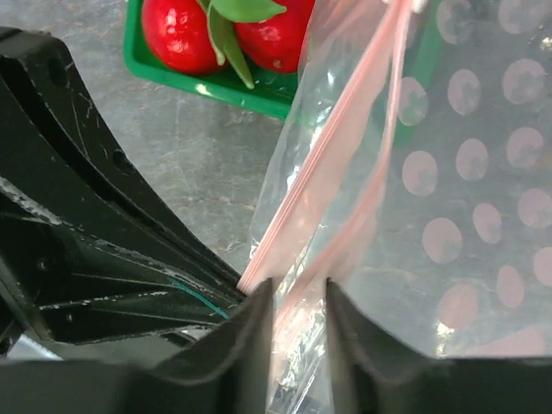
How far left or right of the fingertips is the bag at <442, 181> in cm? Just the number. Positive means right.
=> +11.0
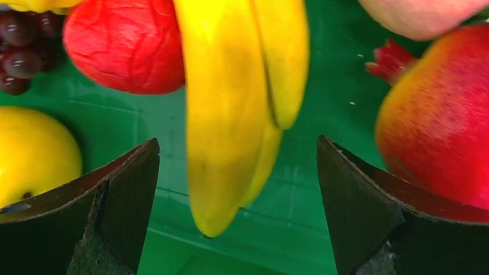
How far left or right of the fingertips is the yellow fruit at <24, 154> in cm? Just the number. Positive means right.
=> -12.6
